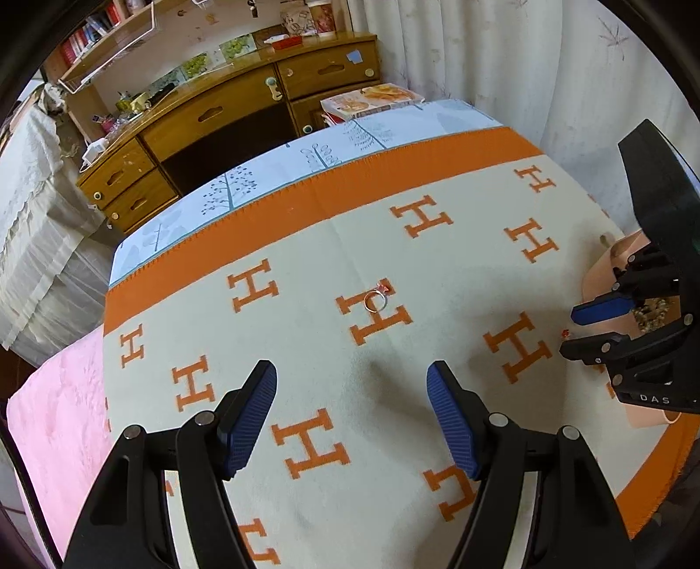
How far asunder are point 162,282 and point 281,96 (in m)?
0.753

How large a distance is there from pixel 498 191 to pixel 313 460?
0.310 m

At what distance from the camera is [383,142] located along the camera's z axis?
1.027 feet

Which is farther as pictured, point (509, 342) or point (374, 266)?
point (374, 266)

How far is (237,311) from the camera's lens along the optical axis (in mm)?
229

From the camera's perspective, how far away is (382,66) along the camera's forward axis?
673mm

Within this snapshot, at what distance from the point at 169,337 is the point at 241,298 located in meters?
0.093

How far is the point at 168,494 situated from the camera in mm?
156

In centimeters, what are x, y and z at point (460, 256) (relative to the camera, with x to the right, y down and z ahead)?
(9.7, -3.5, 21.8)

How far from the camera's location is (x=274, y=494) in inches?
6.08

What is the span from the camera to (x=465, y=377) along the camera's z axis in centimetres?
17.4

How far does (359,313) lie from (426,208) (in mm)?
125

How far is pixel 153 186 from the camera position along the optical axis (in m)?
0.734

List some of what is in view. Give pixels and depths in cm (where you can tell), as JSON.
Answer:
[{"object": "cream blanket", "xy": [306, 342], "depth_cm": 20.6}, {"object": "white curtain", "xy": [525, 66]}, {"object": "pink stone", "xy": [375, 301], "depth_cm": 21.2}, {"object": "pink jewelry tray", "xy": [606, 267]}, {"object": "red stone", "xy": [567, 334], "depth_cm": 16.9}, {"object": "book", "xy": [372, 99], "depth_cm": 58.5}]

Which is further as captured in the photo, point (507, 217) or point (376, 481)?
point (507, 217)

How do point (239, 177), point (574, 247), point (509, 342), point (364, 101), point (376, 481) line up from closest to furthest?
point (376, 481) < point (509, 342) < point (574, 247) < point (239, 177) < point (364, 101)

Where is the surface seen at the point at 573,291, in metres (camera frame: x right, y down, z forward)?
(0.207, -0.005, 0.183)

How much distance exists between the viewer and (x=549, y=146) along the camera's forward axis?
0.305m
